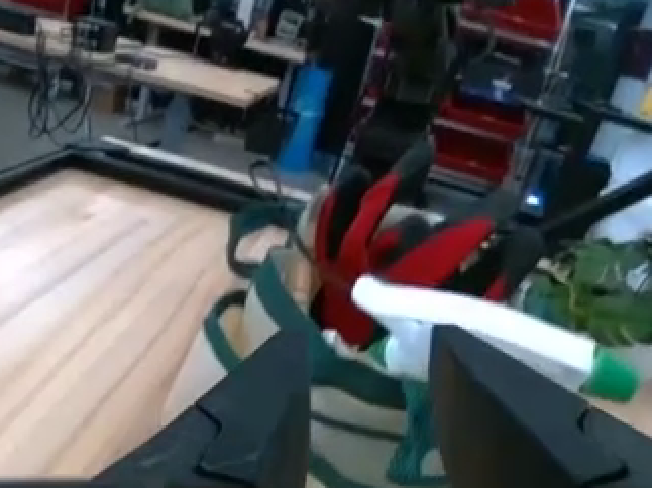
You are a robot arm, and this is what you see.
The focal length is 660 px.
The distance from the fingertips to the red gloves @ [366, 240] is 8.5in.
